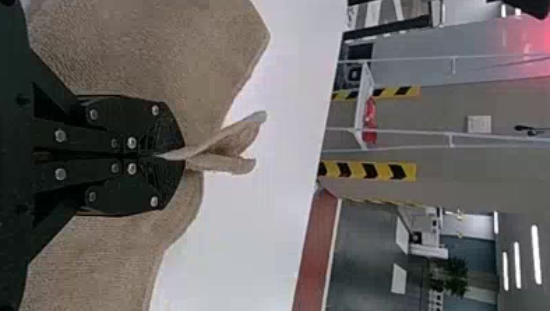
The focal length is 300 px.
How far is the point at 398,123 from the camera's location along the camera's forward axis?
7.095 ft

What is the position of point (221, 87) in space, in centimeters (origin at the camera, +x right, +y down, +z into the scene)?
(-5.5, -7.1, 31.4)

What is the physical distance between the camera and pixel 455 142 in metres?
1.890

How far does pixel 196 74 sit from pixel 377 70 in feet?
7.646

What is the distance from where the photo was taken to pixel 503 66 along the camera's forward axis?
1.897 metres

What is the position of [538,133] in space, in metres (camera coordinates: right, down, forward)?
(1.295, -0.110, 1.429)

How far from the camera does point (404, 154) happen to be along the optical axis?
2034mm

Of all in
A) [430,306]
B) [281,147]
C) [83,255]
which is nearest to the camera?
[83,255]

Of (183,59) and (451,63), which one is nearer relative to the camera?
(183,59)

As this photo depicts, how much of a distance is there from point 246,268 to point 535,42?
2454 millimetres

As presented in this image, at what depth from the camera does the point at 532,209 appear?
81.45 inches

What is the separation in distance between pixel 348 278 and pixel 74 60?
12.352 ft

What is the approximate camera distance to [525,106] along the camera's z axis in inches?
70.41

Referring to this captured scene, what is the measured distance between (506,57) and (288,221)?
7.182 ft

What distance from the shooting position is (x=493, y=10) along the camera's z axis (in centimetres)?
756.8

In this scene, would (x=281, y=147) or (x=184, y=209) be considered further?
(x=281, y=147)

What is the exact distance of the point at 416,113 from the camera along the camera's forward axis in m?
2.124

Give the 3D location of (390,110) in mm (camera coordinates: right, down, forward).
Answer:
(862, -335, 2232)

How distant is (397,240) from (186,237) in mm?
6770

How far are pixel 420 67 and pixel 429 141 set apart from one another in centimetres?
59.5

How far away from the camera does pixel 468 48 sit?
6.861 feet

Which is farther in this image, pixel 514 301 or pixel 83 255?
pixel 514 301

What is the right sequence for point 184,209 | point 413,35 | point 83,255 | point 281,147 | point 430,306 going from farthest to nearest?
point 430,306 > point 413,35 > point 281,147 > point 184,209 > point 83,255
